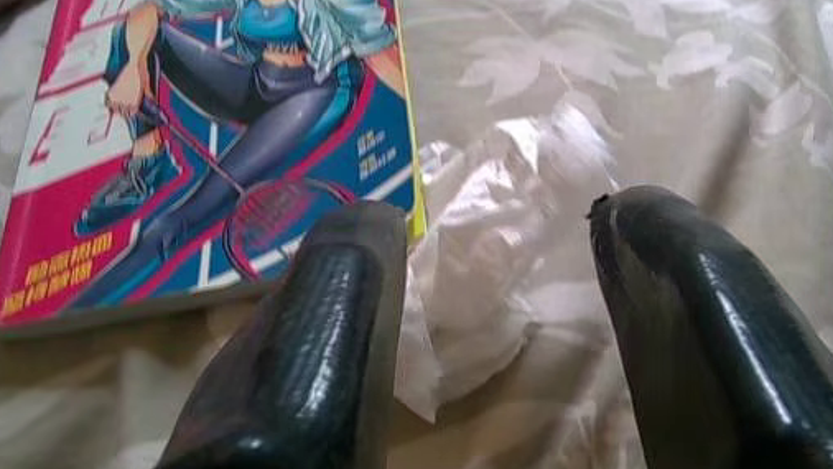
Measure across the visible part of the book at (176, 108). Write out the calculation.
Physical size: about 14.8 cm
Edge pixels: (26, 134), (403, 70)
Apparent size = sqrt((403 - 26)^2 + (134 - 70)^2) = 382 px
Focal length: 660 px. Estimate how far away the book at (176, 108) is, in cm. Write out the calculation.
Distance = focal length * physical size / apparent size = 660 * 14.8 / 382 = 25.6 cm
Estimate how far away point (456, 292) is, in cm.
19.6
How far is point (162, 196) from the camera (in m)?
0.233
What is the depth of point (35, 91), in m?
0.265
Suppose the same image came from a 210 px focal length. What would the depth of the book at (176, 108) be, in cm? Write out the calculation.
Distance = focal length * physical size / apparent size = 210 * 14.8 / 382 = 8.1 cm
